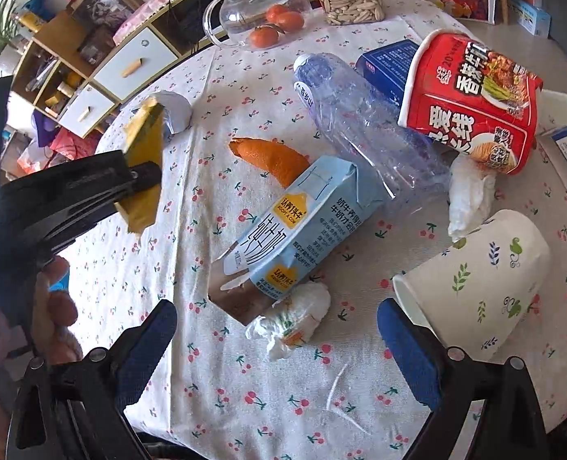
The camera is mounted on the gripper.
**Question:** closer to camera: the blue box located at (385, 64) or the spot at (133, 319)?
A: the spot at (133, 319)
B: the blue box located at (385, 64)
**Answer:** B

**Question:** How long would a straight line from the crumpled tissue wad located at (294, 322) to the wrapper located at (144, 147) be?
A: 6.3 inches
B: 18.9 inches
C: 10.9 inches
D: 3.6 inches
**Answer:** A

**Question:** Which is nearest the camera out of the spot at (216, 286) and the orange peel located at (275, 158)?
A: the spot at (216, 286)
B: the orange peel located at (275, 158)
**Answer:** A

